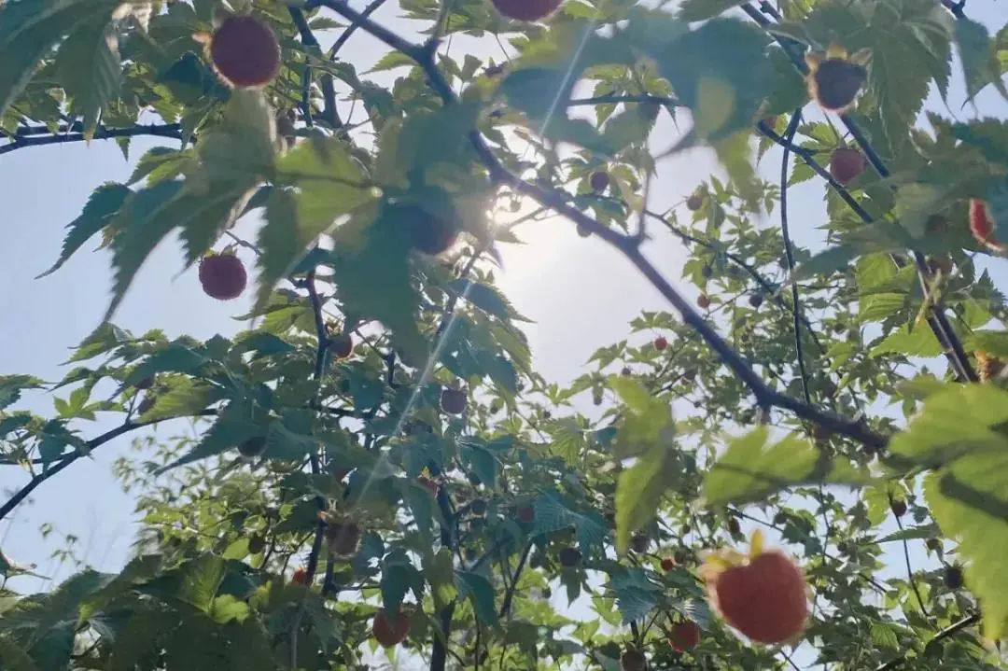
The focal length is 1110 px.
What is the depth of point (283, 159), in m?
0.115
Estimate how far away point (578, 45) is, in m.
0.123
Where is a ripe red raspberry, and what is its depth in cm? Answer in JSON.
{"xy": [761, 596], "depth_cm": 18.8}
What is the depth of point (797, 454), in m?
0.121
